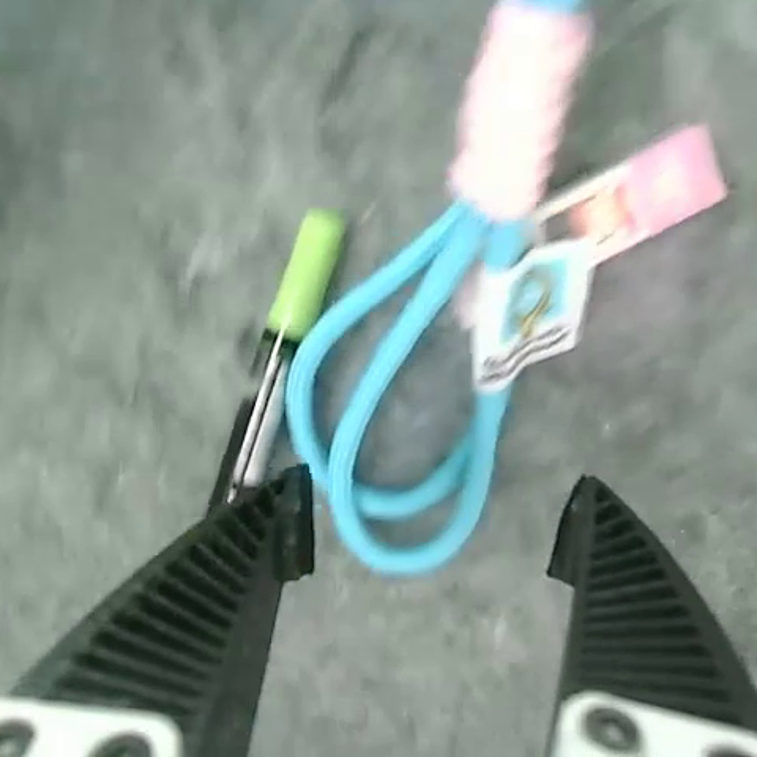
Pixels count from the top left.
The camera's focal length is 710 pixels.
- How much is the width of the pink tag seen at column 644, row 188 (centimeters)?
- 1.7 cm
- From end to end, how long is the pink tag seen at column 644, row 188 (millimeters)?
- 32 mm
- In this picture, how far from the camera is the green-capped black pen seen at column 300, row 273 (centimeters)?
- 15.1 cm
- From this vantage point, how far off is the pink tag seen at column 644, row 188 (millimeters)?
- 152 mm
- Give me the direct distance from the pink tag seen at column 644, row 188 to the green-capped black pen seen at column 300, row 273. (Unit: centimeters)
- 7.5 cm
